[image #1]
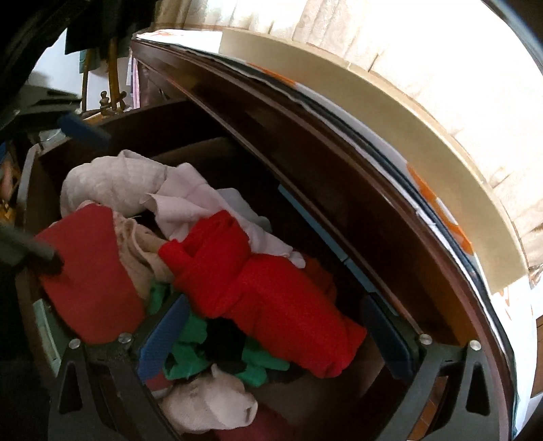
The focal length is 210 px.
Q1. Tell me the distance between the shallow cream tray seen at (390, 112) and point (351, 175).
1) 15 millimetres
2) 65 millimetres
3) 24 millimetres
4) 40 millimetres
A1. 4) 40 millimetres

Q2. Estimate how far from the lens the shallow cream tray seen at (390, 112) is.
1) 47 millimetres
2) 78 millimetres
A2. 2) 78 millimetres

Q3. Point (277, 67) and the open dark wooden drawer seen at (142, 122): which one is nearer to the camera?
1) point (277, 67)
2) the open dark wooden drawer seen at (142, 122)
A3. 1) point (277, 67)

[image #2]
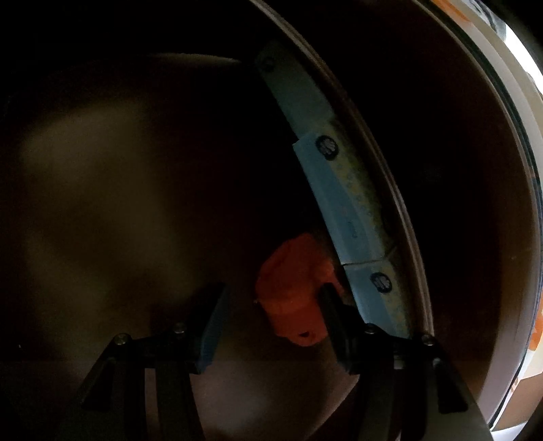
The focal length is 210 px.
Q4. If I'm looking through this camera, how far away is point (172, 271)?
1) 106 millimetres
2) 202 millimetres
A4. 1) 106 millimetres

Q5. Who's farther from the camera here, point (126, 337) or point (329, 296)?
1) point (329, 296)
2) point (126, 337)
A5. 1) point (329, 296)

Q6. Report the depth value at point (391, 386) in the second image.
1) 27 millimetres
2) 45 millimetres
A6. 2) 45 millimetres

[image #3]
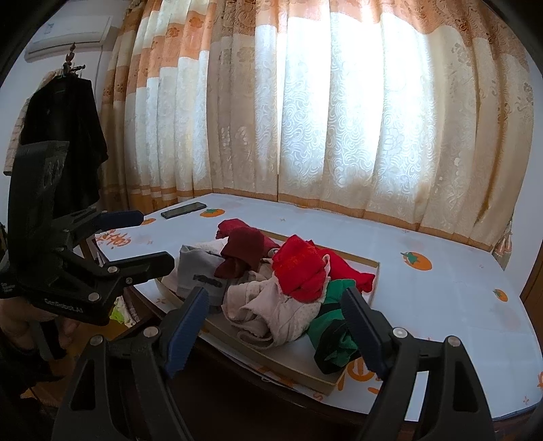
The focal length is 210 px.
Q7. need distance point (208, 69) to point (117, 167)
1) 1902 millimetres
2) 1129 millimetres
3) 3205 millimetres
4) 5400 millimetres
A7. 2) 1129 millimetres

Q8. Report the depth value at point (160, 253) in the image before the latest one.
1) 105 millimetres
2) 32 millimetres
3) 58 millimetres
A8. 1) 105 millimetres

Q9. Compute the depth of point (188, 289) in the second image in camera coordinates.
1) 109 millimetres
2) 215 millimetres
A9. 1) 109 millimetres

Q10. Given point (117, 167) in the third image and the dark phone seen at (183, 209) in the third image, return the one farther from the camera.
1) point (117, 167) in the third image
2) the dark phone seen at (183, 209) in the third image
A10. 1) point (117, 167) in the third image

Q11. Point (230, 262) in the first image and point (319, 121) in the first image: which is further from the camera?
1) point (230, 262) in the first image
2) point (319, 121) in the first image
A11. 1) point (230, 262) in the first image

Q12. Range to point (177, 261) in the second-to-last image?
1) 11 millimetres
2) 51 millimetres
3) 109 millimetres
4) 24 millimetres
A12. 3) 109 millimetres

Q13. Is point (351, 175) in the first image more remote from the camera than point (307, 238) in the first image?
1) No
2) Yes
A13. 1) No

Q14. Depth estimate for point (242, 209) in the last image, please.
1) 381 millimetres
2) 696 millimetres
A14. 2) 696 millimetres

